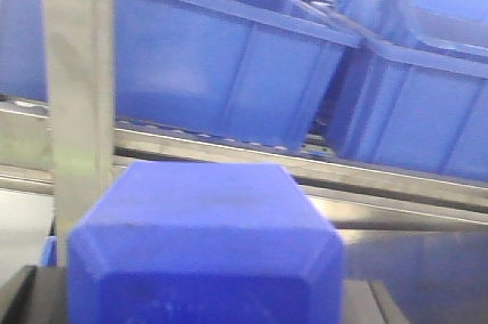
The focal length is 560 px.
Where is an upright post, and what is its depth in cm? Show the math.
Pixel: (80, 81)
Endpoints: (48, 105), (113, 102)
Apparent size = √((113 − 48)² + (105 − 102)²) = 65 px
Real size ≈ 6.5 cm
Distance from the camera = focal length × real size / apparent size = 560 × 6.5 / 65 = 56.0 cm
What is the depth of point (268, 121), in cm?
74.5
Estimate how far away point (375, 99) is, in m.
0.690
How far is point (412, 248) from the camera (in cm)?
65.2
